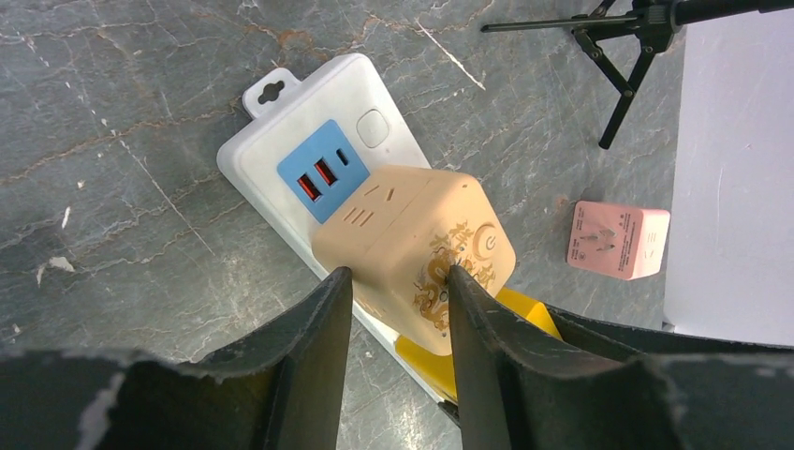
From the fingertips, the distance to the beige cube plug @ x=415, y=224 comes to 0.023 m.
